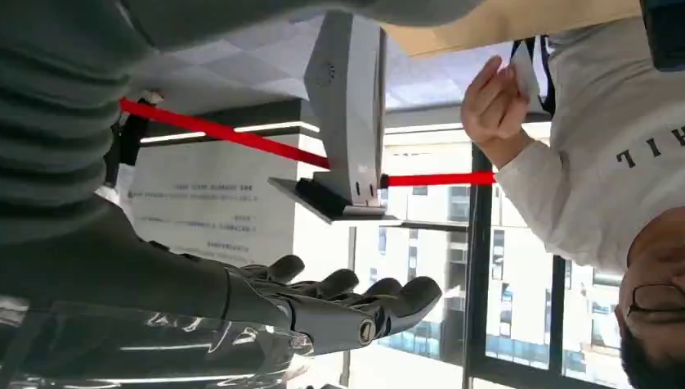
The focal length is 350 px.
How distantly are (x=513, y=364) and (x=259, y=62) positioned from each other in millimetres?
3030

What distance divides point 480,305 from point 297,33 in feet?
8.363

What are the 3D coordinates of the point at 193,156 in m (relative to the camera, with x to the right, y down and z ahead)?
(-1.529, -0.386, 3.617)

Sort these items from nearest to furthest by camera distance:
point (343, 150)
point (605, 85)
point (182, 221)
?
point (605, 85)
point (343, 150)
point (182, 221)

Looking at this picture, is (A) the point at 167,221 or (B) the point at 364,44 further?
(A) the point at 167,221

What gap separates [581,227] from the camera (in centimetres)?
68.2

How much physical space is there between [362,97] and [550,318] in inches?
100.87

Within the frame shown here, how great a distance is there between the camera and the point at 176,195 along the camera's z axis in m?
3.695

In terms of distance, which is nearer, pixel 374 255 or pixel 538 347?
pixel 538 347

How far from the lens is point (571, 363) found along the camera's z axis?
8.835 ft

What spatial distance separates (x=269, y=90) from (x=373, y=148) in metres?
1.786

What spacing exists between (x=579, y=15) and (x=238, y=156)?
124.24 inches

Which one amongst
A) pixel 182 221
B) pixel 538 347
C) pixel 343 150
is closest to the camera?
pixel 343 150

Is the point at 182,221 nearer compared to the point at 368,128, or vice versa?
the point at 368,128

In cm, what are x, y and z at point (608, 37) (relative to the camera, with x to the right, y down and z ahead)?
(49.2, -29.1, 65.1)

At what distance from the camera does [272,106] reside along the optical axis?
10.429 ft

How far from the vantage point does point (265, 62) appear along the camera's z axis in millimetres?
2377

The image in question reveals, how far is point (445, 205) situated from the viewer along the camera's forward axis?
3.463 m

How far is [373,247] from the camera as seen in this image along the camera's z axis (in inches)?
149.01

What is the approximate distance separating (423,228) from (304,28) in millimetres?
2277

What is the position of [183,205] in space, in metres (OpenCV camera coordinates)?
(-1.636, 0.118, 3.624)

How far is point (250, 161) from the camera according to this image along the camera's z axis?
10.609 feet

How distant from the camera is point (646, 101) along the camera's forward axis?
610mm
